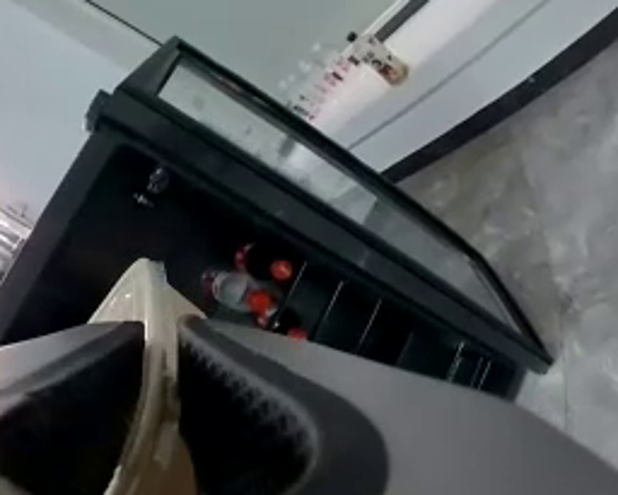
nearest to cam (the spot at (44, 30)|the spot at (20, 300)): The spot at (20, 300).
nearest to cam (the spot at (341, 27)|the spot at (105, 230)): The spot at (105, 230).
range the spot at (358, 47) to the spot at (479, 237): 74.0cm.
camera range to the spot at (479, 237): 130.2cm.
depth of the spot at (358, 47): 113.9cm.
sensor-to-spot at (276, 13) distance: 125.0cm.
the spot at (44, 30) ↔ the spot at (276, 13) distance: 101.6cm.
